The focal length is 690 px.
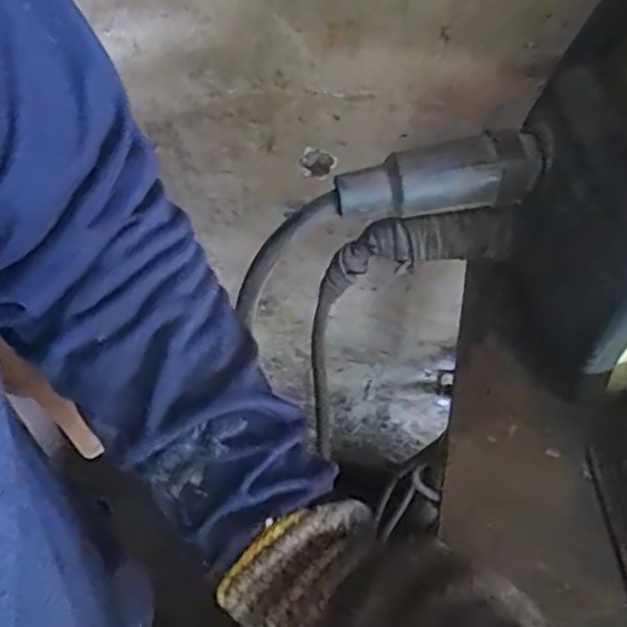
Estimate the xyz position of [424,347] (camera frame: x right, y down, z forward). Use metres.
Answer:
(0.140, 0.043, 0.870)

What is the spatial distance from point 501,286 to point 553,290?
0.122 feet

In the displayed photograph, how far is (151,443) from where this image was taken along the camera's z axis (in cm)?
29.5

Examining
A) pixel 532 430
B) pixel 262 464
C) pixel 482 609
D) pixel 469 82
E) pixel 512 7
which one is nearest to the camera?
pixel 482 609

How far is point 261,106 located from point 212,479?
1.397ft

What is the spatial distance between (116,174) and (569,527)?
0.29 m

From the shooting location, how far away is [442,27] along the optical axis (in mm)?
529

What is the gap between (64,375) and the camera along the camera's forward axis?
30.9cm

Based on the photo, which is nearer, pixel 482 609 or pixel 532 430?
pixel 482 609

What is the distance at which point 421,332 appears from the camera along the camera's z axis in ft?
2.79

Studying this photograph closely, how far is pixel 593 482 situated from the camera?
37.1 cm

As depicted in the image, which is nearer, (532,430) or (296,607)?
(296,607)

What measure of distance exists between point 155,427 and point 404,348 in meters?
0.62

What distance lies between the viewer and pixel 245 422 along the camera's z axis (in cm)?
29.9

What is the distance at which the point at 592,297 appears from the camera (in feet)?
1.19

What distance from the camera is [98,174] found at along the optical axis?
28.3 cm

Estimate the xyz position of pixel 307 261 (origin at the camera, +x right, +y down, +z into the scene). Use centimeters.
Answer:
(-0.7, -6.1, 79.9)

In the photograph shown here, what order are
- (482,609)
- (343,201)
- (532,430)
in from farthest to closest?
(532,430) > (343,201) > (482,609)

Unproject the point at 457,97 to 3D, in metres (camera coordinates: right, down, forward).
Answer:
(0.119, -0.180, 0.569)

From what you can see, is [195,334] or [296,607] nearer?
[296,607]

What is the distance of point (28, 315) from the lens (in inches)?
11.68

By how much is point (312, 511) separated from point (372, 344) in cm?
61.7

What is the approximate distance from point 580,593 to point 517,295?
0.533 ft
